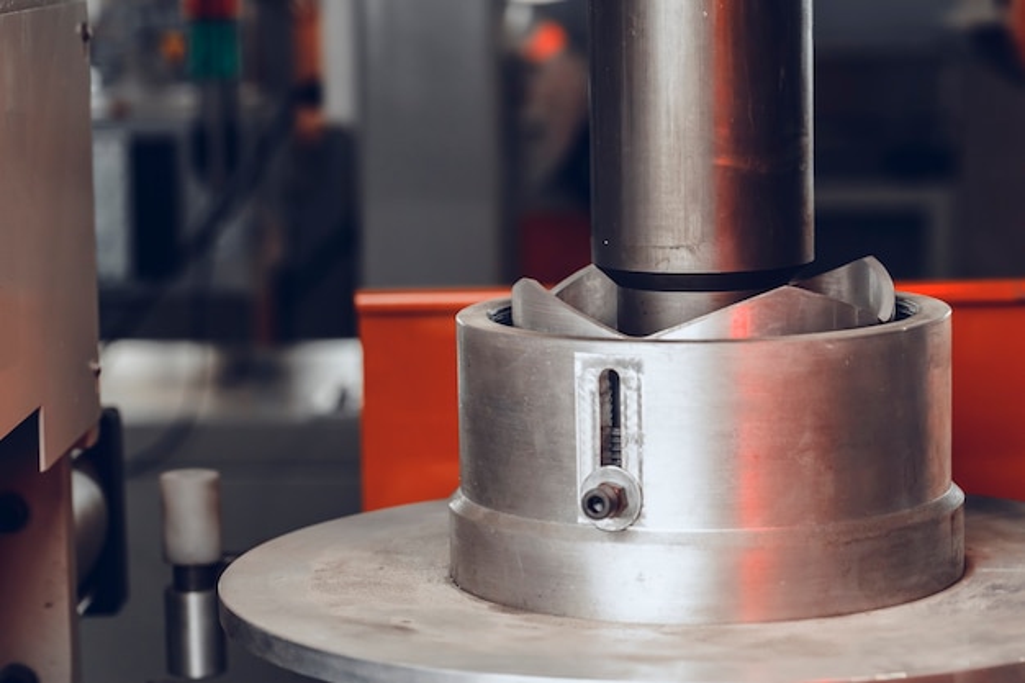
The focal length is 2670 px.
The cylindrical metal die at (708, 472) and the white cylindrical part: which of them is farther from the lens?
white cylindrical part
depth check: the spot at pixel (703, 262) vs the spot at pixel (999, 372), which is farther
spot at pixel (999, 372)
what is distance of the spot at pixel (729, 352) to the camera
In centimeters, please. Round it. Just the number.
101
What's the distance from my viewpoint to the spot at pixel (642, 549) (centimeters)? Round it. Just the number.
102
